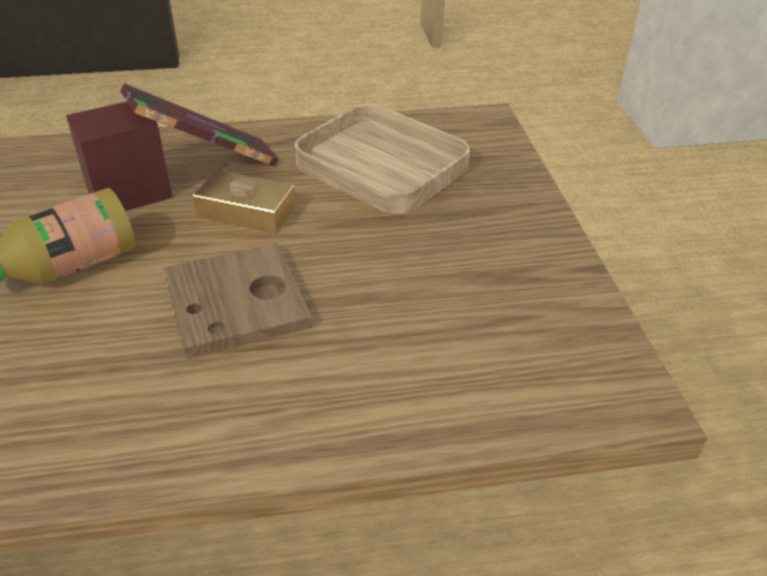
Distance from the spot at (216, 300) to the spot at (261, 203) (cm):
13.2
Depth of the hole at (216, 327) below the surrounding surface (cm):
0.6
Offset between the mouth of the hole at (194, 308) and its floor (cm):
1.0
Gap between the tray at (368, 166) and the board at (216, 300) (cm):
12.0
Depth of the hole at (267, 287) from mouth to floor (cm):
1.1
